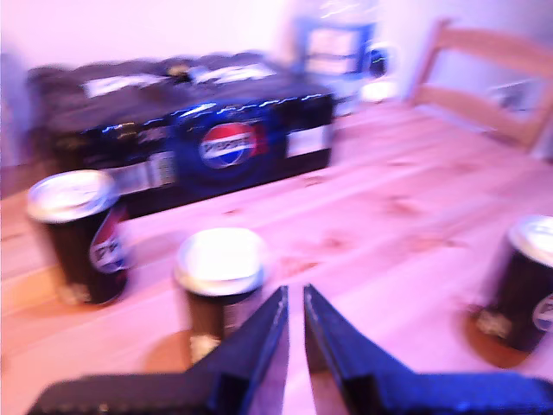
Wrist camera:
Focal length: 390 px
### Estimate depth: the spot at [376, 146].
The depth is 68.0 cm.

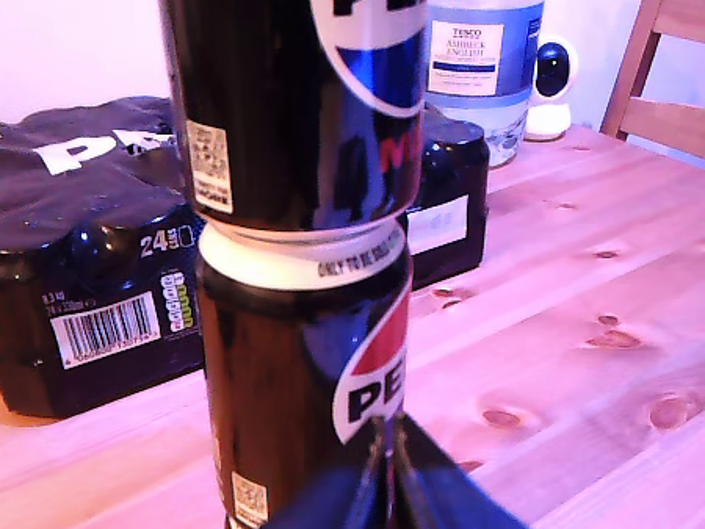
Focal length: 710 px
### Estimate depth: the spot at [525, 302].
The depth is 56.9 cm.

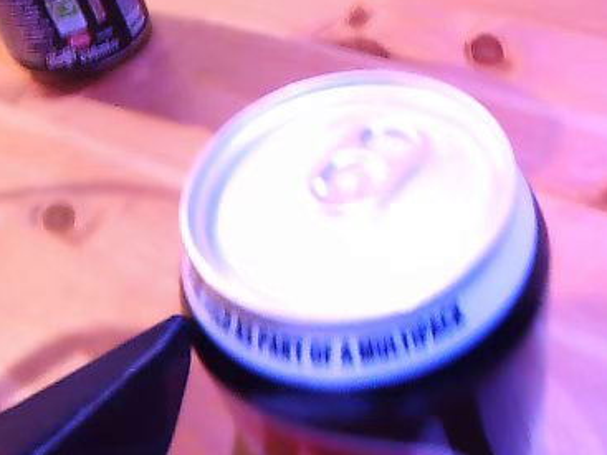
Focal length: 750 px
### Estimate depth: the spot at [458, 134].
The depth is 11.6 cm.

